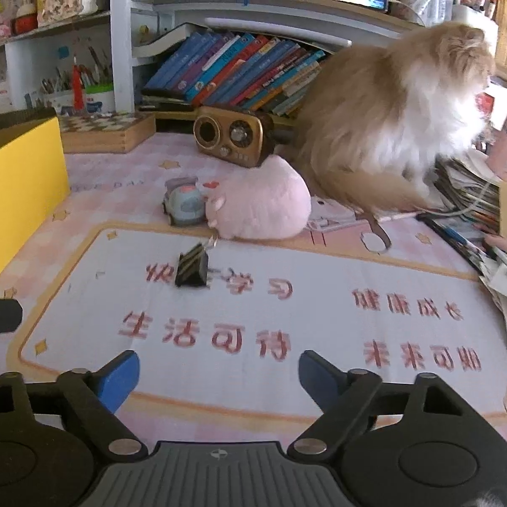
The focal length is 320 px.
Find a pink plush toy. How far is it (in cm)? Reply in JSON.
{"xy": [262, 207], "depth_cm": 29.2}
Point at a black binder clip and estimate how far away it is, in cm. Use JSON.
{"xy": [192, 270], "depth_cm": 27.4}
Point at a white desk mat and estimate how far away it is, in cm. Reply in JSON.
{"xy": [271, 321], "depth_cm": 25.3}
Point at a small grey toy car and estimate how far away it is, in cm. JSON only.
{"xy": [182, 205], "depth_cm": 32.8}
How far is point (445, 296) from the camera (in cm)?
28.0
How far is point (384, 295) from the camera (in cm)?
27.9
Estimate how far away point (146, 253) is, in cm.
31.3
